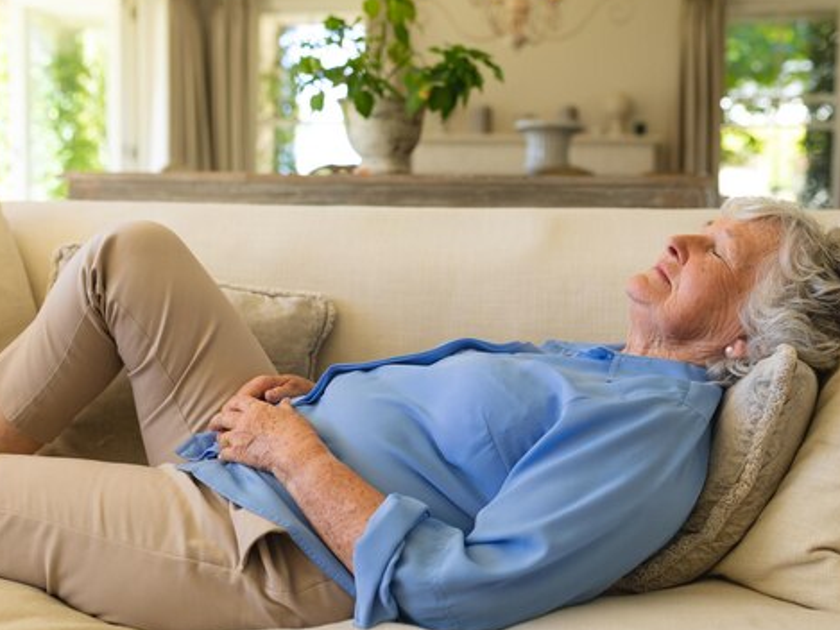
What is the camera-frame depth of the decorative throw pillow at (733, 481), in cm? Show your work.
Edge pixels: (789, 346), (648, 592)
Real span parallel to the image plane ~ 34.2 cm
Span in pixels = sqrt((789 - 648)**2 + (592 - 346)**2) = 284 px
Focal length ~ 1110 px
Depth = focal length * real span / span in pixels = 1110 * 34.2 / 284 = 133.7 cm
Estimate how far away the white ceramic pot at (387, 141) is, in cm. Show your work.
Edge pixels: (343, 119), (423, 119)
Real span parallel to the image plane ~ 24.0 cm
Span in pixels = 423 - 343 = 80 px
Depth = focal length * real span / span in pixels = 1110 * 24.0 / 80 = 333.0 cm
